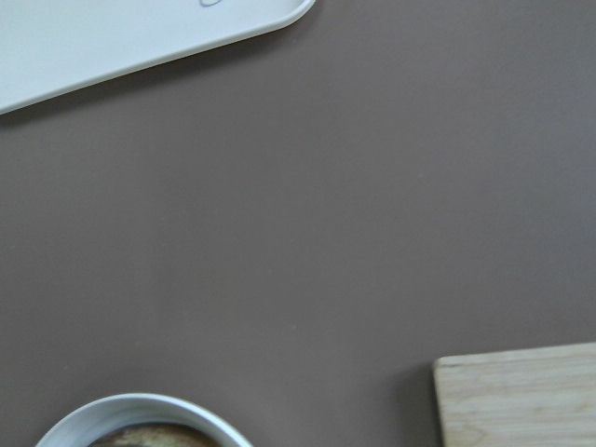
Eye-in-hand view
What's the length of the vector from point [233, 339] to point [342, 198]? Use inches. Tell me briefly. roughly 4.3 inches
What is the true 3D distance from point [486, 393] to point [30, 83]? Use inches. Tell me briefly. Best guess: 15.0 inches.
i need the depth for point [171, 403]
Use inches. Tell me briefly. Looks like 9.9 inches.
